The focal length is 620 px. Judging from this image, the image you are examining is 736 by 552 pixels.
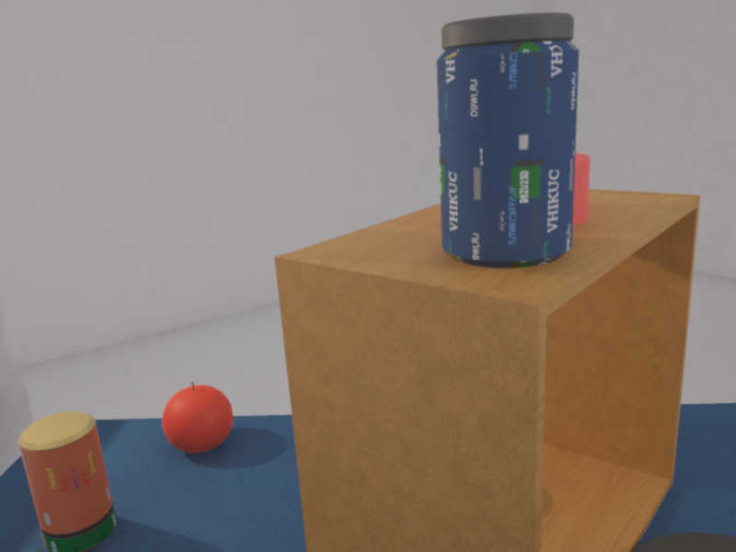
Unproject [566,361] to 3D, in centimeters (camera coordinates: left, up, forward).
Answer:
(-21.4, -9.2, 67.2)

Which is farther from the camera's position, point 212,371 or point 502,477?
point 212,371

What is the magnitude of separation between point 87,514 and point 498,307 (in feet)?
1.540

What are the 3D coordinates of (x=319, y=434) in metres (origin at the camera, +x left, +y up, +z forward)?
(0.036, -0.118, 0.462)

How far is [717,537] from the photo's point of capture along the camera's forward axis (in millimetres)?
539

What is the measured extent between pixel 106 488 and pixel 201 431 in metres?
0.128

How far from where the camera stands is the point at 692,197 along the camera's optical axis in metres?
0.547

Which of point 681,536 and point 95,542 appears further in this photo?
point 95,542

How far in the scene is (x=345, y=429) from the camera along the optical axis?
1.447 feet

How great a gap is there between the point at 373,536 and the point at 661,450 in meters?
0.342

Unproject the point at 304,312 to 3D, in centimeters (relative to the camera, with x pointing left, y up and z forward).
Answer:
(4.5, -2.5, 43.6)

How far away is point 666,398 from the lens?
2.008 ft

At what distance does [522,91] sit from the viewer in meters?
0.344

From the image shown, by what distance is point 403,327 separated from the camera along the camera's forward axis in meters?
0.380

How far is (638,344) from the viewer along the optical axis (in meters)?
0.615

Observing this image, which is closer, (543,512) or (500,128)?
(500,128)

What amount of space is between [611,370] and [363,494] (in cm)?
32.5

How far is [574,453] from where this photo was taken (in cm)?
68.6

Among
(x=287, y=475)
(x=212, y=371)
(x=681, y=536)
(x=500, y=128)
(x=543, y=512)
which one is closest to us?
(x=500, y=128)

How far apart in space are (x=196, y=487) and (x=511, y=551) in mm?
421

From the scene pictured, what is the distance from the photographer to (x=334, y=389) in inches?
17.21

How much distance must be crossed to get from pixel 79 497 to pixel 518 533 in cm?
42.0

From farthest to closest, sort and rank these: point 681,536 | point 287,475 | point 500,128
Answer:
point 287,475 > point 681,536 > point 500,128
